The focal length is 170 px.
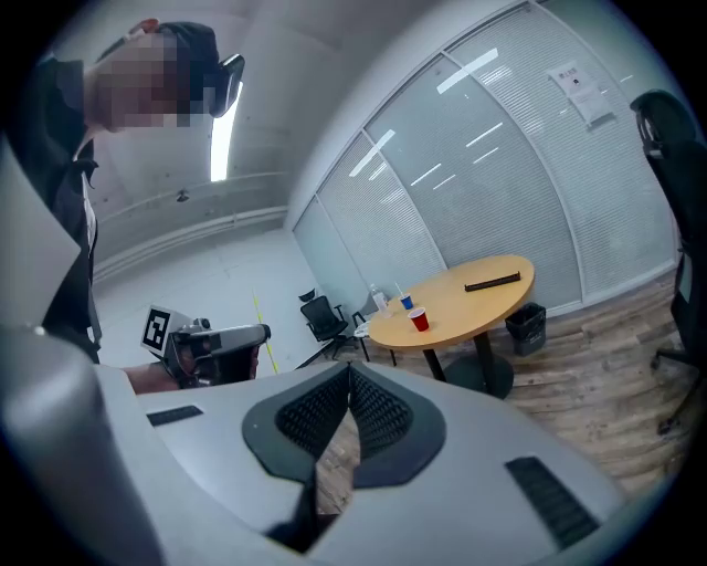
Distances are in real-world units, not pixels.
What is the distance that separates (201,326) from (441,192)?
1.631 metres

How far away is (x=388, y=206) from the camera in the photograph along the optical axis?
1.609 metres

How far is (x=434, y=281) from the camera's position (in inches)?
47.90

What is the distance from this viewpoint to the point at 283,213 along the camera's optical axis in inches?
114.69

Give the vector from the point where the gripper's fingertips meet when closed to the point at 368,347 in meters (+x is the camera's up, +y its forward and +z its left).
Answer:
(-0.942, 2.245, -0.227)

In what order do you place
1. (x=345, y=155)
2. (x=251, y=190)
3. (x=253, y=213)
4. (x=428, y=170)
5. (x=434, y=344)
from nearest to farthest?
1. (x=434, y=344)
2. (x=428, y=170)
3. (x=345, y=155)
4. (x=253, y=213)
5. (x=251, y=190)

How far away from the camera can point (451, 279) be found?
3.410ft

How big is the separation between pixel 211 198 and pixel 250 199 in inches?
28.08

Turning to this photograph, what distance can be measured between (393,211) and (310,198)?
1.385m

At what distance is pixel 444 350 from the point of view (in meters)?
1.437

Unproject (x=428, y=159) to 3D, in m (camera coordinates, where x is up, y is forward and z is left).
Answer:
(1.023, 1.166, -0.633)

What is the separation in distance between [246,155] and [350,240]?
237.1 cm

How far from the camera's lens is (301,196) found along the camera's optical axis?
248.7cm

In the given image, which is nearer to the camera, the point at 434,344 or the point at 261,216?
the point at 434,344

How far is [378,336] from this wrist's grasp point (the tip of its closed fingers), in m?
0.742

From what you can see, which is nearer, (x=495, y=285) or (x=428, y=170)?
(x=495, y=285)

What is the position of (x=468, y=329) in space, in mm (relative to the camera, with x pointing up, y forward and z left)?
(-162, 468, -375)

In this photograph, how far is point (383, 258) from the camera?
6.250 feet

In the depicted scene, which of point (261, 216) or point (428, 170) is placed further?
point (261, 216)

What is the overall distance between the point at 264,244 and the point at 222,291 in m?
1.114

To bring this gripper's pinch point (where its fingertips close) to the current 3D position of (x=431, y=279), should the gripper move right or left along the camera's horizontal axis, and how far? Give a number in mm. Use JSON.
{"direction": "right", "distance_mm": 664}

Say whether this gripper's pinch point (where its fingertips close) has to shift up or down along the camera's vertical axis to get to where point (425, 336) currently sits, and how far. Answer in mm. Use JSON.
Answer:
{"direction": "down", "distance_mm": 159}

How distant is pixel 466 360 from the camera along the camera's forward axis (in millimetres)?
1157

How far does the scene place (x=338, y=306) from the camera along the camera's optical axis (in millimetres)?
2748

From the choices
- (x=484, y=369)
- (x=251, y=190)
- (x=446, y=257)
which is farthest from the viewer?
(x=251, y=190)

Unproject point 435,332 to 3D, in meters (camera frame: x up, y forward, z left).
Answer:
(-0.194, 0.572, -0.308)

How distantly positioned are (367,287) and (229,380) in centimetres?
213.2
